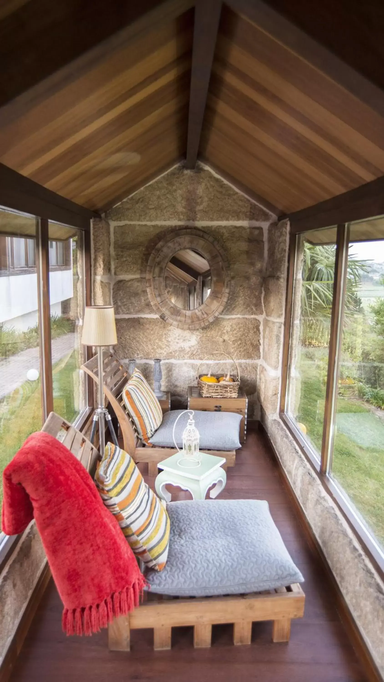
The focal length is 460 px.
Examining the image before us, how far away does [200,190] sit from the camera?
14.6ft

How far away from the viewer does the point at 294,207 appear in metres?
3.59

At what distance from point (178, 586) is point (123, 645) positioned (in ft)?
1.21

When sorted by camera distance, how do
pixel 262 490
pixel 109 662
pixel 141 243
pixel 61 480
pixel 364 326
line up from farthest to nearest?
pixel 141 243 > pixel 262 490 > pixel 364 326 > pixel 109 662 > pixel 61 480

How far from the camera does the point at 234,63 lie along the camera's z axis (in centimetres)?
201

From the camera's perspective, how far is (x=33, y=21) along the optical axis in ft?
4.34

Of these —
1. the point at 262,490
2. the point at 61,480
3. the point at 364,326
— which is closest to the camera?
the point at 61,480

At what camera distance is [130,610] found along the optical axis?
6.18 feet

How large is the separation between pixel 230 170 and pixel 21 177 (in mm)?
2207

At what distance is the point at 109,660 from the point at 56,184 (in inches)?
95.3

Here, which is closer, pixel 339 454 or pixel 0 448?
pixel 0 448

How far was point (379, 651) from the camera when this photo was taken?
182cm

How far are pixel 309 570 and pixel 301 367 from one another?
162 centimetres

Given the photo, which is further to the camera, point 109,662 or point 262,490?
point 262,490

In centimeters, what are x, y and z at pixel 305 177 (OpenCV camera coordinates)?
(69, -99, 278)

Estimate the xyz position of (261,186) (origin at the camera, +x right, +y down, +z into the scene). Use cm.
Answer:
(57, -126, 376)

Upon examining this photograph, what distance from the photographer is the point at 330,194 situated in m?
2.72

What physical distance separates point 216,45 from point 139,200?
100 inches

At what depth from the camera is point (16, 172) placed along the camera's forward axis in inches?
83.3

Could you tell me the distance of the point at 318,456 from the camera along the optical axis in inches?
123

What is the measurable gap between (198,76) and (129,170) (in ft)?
4.69

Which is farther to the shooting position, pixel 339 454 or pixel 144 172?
pixel 144 172

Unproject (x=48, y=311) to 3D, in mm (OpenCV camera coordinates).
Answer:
(-889, -186, 2854)
